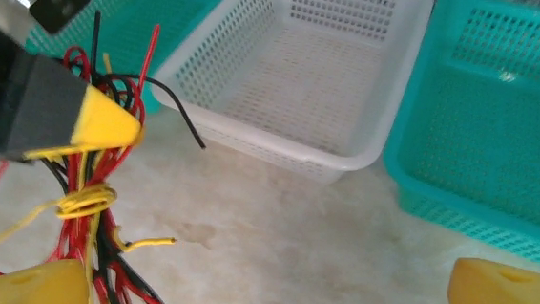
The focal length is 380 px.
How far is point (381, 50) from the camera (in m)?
0.596
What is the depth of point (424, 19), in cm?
49.0
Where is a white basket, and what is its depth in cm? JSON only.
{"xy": [292, 74], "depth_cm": 56.9}
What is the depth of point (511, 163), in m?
0.468
